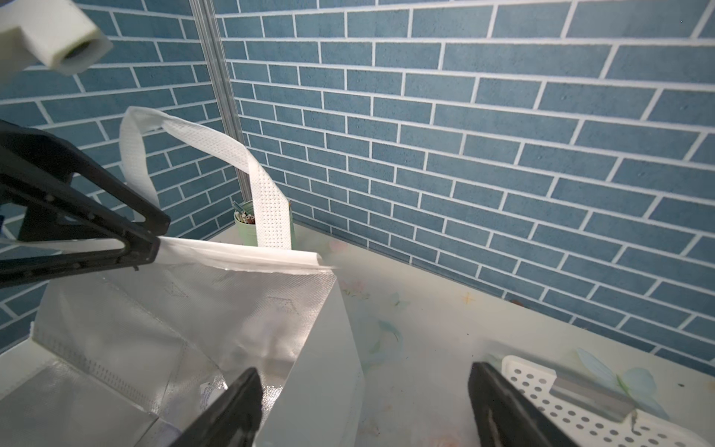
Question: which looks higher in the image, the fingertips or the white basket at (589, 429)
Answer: the fingertips

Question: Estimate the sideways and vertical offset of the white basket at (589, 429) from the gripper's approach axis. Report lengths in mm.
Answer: right by 297 mm / down by 273 mm

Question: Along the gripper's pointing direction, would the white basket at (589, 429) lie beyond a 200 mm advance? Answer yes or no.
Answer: no

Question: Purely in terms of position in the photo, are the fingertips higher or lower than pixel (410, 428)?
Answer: higher

